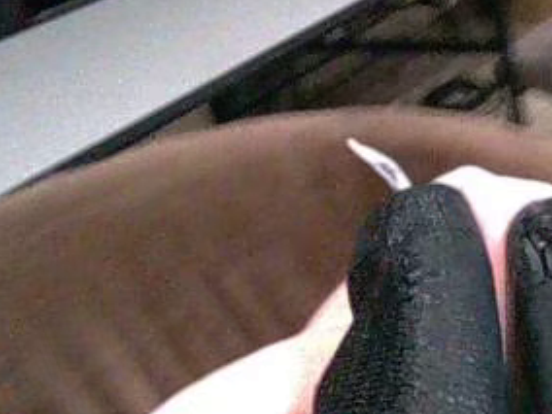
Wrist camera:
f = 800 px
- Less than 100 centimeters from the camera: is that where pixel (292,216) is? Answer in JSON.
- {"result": true}
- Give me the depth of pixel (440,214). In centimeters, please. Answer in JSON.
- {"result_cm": 8.1}
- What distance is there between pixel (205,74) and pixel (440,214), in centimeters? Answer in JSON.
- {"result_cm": 82.9}
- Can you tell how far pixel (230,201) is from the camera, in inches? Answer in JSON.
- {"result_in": 26.4}
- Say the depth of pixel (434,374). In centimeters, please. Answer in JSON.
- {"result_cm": 6.4}
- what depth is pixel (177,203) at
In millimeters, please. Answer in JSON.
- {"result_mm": 669}
